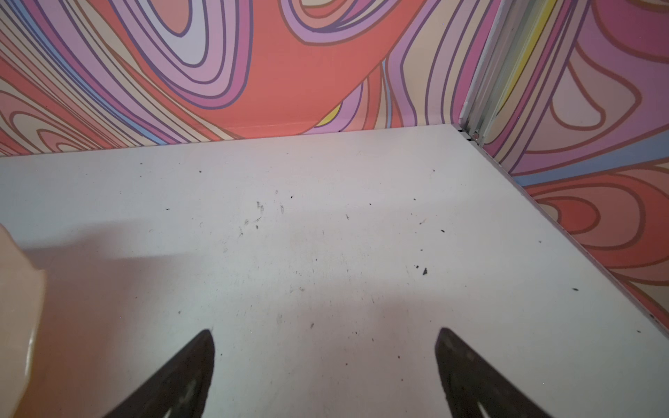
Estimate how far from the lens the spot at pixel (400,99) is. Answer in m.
about 0.397 metres
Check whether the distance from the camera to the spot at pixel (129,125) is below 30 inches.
yes
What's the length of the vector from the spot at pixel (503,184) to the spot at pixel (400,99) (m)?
about 0.205 metres
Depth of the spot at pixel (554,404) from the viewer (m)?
about 0.142 metres
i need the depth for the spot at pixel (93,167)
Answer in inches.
about 13.5 inches
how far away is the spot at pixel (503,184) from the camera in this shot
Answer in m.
about 0.280 metres
